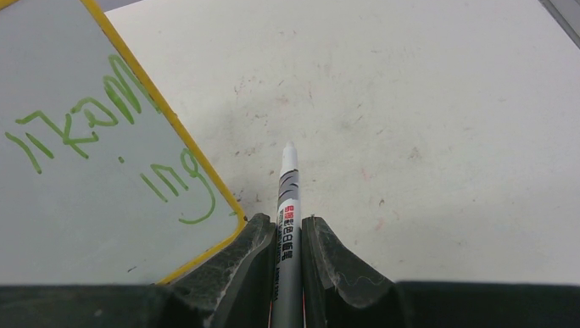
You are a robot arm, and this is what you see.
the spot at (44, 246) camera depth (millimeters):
251
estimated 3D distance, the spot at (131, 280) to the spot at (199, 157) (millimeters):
117
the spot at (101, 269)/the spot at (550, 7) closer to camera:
spot at (101, 269)
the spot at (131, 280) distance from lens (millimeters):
286
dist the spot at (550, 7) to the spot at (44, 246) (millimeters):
524
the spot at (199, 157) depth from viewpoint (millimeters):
262
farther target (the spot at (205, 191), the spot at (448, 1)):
spot at (448, 1)
